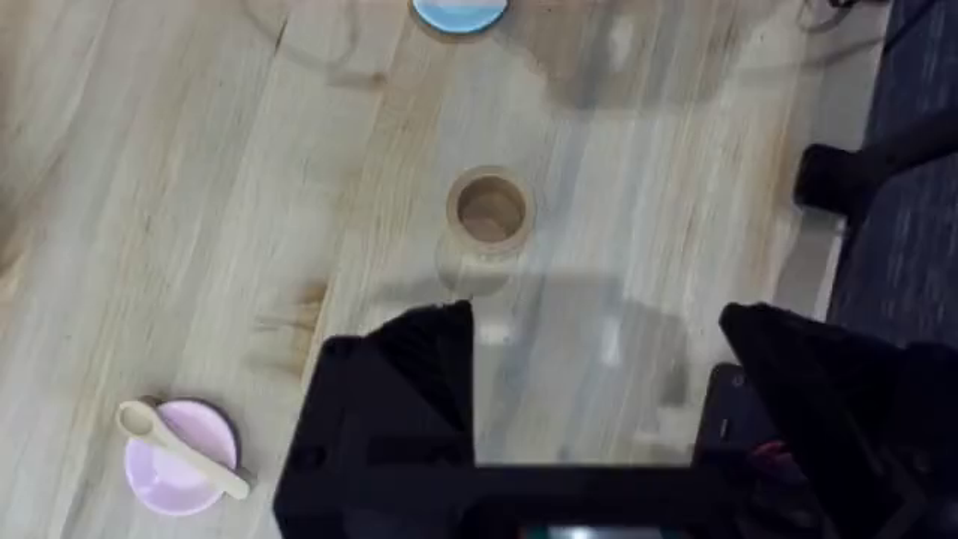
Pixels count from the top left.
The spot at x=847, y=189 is 0.9 inches above the table.
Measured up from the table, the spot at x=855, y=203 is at 0.6 inches.
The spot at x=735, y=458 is 0.6 inches above the table.
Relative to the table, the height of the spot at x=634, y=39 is 0.0 inches.
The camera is 15.7 inches above the table.
